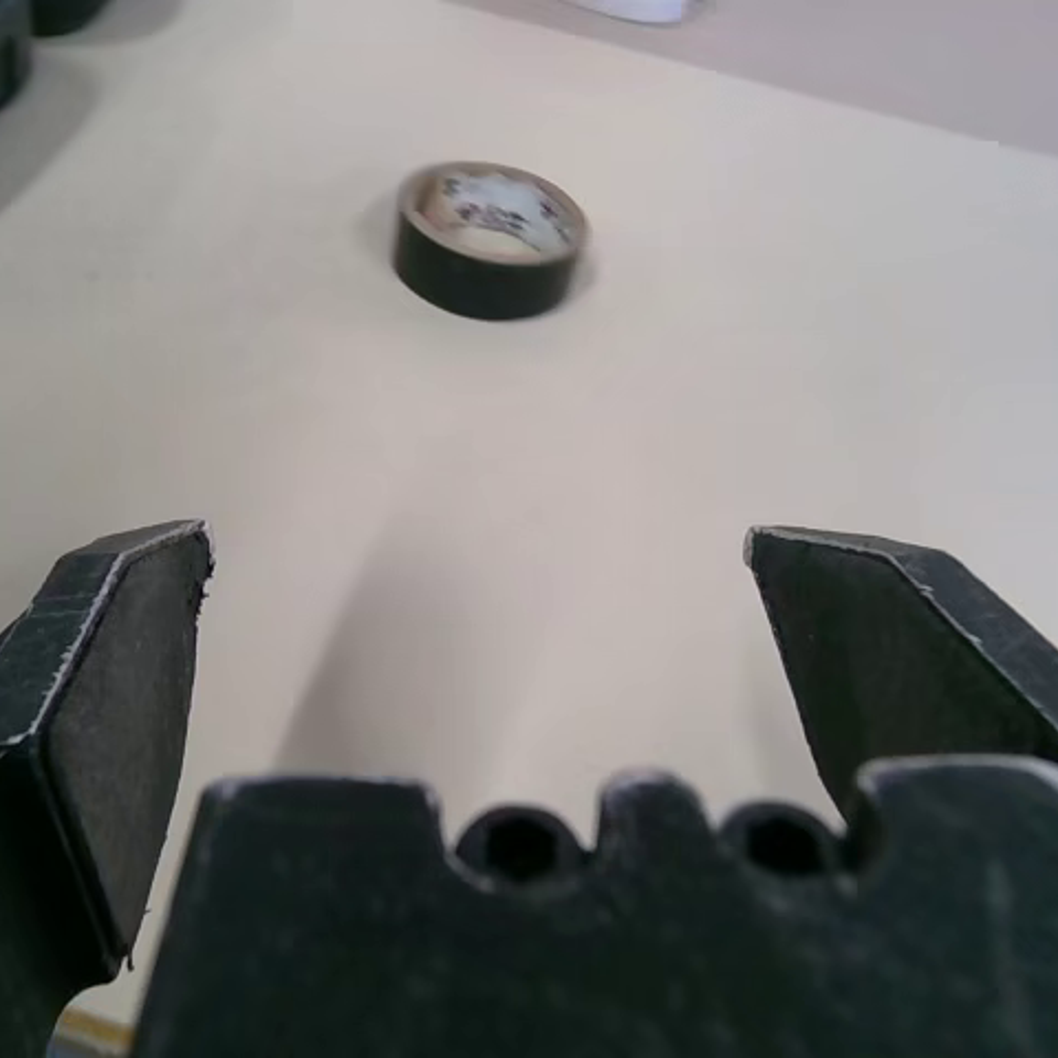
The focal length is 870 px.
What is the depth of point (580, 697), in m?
0.146
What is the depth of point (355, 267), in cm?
21.8
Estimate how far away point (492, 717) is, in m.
0.143
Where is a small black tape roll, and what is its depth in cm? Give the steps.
Position in the image: (490, 243)
Edge pixels: (398, 236), (583, 246)
Size in the image = √((583 - 398)² + (246 - 236)²) = 185 px
Actual size ≈ 4.7 cm
Depth = focal length · actual size / size in the image = 870 · 4.7 / 185 = 22.1 cm
